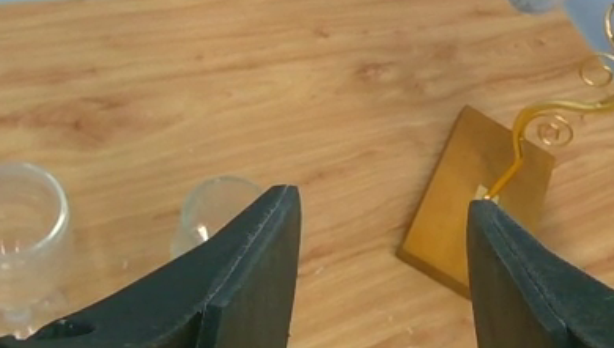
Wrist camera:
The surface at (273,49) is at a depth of 739 mm.
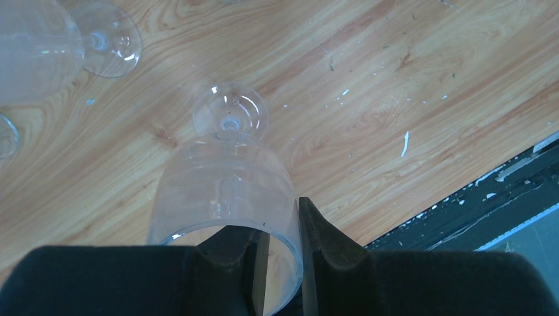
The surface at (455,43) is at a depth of 317 mm.
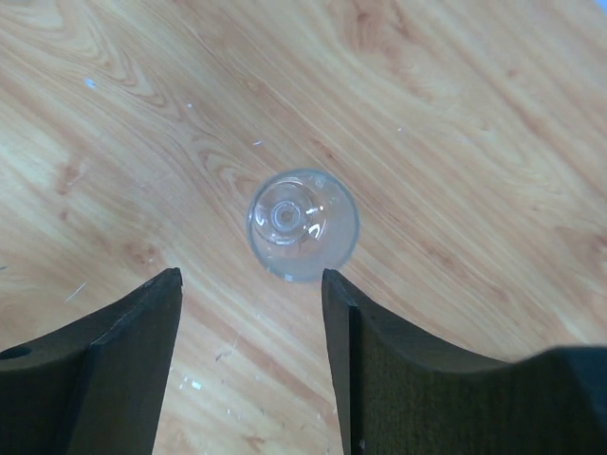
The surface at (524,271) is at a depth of 397 mm.
